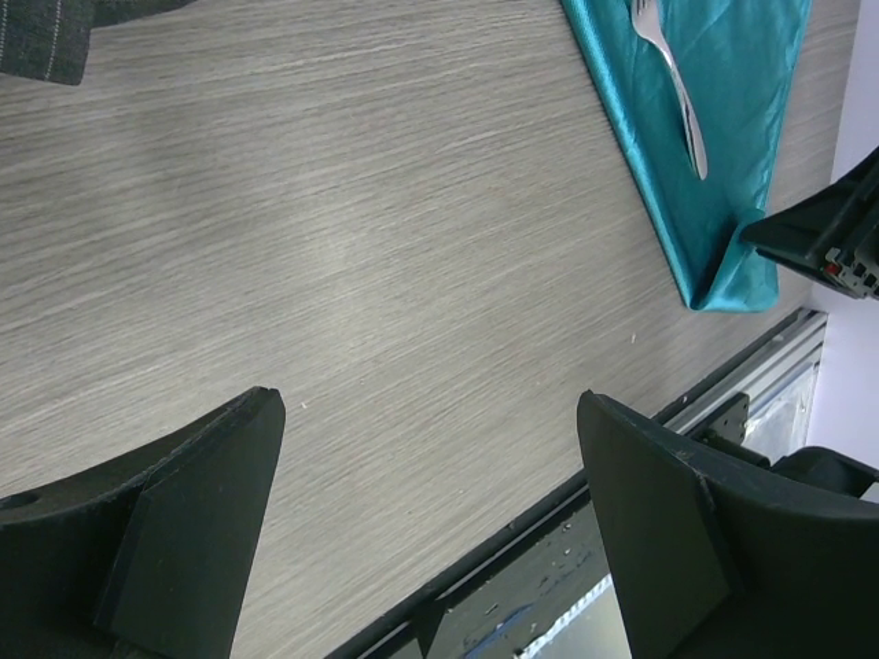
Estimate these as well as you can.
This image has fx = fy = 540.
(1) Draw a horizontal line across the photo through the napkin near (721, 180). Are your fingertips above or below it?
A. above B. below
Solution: B. below
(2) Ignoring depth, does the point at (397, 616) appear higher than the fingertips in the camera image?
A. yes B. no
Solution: B. no
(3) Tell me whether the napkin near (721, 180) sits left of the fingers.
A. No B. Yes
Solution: A. No
